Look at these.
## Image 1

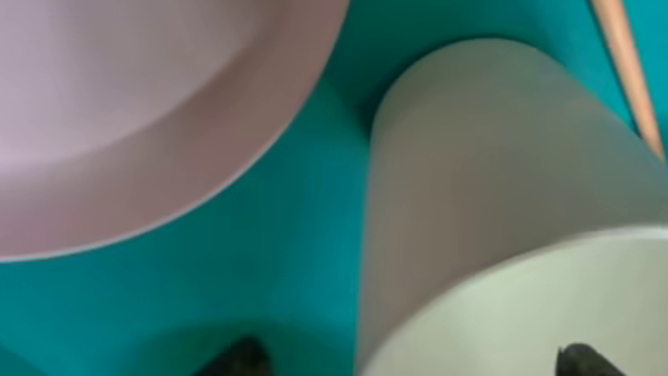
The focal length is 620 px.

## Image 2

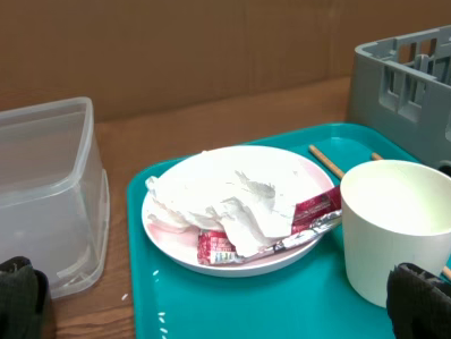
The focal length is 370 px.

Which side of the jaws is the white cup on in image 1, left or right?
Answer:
right
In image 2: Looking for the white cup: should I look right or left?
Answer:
right
